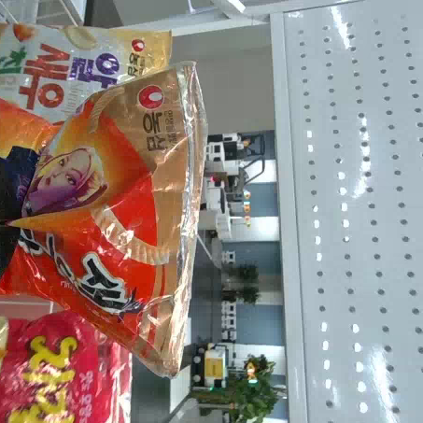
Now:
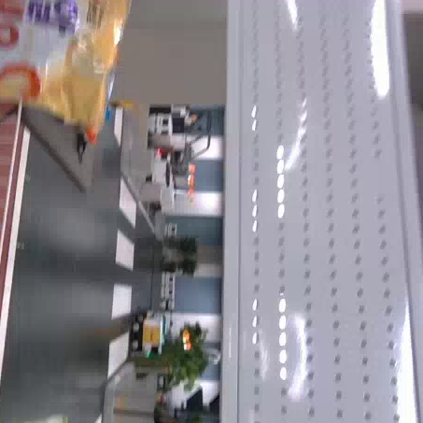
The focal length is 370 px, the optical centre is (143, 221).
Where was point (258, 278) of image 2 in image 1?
[325, 316]
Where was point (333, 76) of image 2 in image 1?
[396, 89]
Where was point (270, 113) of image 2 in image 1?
[325, 135]
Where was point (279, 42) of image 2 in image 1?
[330, 60]
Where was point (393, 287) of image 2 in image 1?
out of view
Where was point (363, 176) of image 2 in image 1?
out of view
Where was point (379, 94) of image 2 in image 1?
out of view
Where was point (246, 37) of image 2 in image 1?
[293, 59]
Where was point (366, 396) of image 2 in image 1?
out of view
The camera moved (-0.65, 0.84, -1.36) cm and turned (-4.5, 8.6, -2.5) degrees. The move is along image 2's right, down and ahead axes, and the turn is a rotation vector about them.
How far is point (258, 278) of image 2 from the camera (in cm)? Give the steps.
Match in image 1: (325, 316)
Lens distortion: small
Corrected for the turn = (325, 316) rotated by (4.5, -8.6, 2.5) degrees = (255, 287)
Disparity in y = 287 - 278 = 9 px, too small to triangulate
Depth: about 37.0 cm
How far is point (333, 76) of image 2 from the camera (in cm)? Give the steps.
Match in image 1: (396, 89)
Lens distortion: too large to triangulate
Depth: about 40.5 cm
